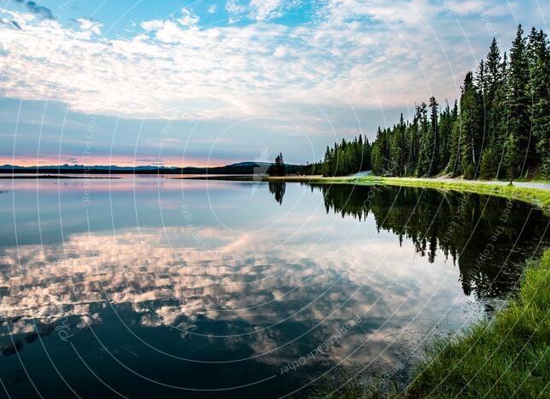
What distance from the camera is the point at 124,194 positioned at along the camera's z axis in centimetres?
5735

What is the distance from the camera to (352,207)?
43.9 m

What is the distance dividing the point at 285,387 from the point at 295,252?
485 inches

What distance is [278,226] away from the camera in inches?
1143

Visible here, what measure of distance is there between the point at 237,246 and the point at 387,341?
41.5 ft

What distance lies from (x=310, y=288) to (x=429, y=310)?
396 cm

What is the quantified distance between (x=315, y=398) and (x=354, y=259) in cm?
1203

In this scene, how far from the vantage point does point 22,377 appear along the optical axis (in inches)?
305

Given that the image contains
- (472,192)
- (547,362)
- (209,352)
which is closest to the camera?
(547,362)

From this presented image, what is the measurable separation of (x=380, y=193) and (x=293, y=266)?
5259 centimetres

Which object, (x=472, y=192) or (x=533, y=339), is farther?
(x=472, y=192)

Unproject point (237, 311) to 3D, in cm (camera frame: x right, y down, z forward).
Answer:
(-113, 337, 1144)

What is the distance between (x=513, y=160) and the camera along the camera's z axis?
63.1 m

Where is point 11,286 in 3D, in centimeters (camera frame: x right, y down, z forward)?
(-932, 309, 1322)

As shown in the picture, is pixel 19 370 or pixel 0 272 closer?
pixel 19 370

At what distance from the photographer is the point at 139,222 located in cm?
2841

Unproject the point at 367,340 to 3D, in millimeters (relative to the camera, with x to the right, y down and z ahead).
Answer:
(2248, 3450, 9471)

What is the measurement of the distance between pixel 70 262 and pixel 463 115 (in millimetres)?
80454

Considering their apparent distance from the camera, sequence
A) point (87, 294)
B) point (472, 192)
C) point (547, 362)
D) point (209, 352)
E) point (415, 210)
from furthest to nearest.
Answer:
1. point (472, 192)
2. point (415, 210)
3. point (87, 294)
4. point (209, 352)
5. point (547, 362)

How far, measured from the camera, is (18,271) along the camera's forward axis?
49.2 feet

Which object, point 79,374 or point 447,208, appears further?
point 447,208

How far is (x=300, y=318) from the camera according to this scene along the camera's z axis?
35.9ft

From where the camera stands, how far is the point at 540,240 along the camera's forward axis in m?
21.2
